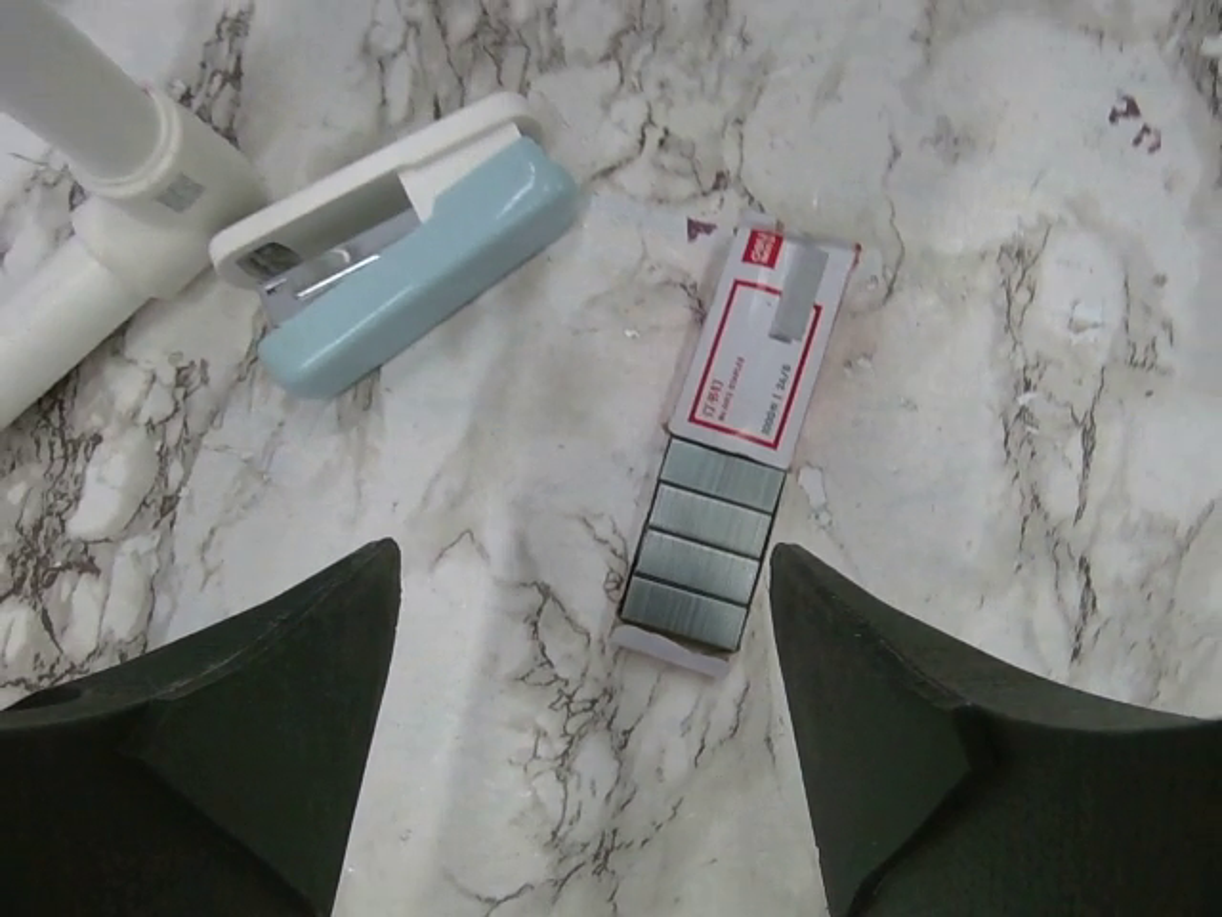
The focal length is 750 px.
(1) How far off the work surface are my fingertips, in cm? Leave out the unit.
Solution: 8.0
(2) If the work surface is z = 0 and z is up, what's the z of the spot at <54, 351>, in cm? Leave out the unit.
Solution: 1.9
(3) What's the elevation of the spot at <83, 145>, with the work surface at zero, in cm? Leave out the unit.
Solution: 6.4
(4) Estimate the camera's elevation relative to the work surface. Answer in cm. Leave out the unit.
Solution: 22.9
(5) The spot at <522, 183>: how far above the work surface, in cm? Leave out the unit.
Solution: 2.7
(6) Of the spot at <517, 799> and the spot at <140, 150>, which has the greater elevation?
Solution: spot at <140, 150>
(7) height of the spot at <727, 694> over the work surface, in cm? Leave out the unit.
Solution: 0.0
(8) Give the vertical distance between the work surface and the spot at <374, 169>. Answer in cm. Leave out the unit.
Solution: 2.9
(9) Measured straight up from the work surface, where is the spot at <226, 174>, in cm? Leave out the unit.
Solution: 2.9
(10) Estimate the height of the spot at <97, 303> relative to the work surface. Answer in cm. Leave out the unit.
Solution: 2.2
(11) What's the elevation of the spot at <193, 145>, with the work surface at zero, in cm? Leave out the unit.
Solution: 4.4
